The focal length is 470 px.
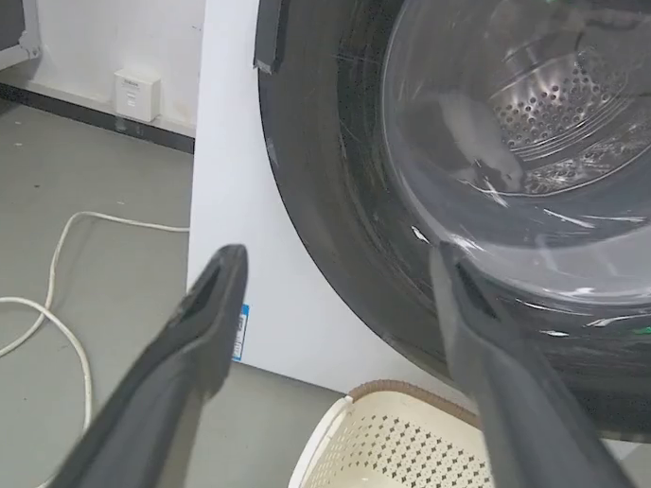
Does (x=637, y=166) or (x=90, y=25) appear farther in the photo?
(x=90, y=25)

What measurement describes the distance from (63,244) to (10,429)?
1.132 ft

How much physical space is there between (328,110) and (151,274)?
0.518 m

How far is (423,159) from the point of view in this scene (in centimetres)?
44.3

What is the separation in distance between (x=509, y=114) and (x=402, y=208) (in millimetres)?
131

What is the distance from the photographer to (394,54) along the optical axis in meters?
0.383

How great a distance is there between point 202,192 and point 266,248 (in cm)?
9.1

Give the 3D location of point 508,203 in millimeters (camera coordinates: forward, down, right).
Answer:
(457, -40, 183)

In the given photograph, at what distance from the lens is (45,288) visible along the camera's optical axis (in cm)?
72.3

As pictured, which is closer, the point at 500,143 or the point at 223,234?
the point at 500,143

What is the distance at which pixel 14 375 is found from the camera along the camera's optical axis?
60.4 centimetres

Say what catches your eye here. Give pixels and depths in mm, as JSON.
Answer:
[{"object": "perforated steel drum", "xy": [551, 103], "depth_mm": 402}]

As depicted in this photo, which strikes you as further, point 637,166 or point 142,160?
point 142,160

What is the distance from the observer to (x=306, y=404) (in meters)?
0.645

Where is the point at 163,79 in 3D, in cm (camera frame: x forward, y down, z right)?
(103.8, -36.9, -36.7)

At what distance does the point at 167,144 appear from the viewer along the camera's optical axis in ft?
3.706

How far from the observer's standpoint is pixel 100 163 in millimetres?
1020

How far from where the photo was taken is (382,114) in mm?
411
